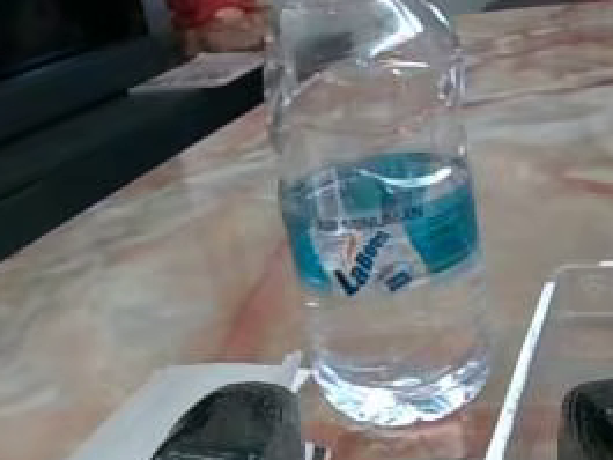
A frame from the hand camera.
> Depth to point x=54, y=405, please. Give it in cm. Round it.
32 centimeters.
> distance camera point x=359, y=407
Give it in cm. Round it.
26 centimeters.
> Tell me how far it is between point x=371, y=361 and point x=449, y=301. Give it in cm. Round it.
3 centimeters.
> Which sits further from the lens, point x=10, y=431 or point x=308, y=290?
Point x=10, y=431.
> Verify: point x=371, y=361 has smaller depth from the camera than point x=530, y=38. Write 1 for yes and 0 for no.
1
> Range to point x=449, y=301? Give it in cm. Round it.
25 centimeters.
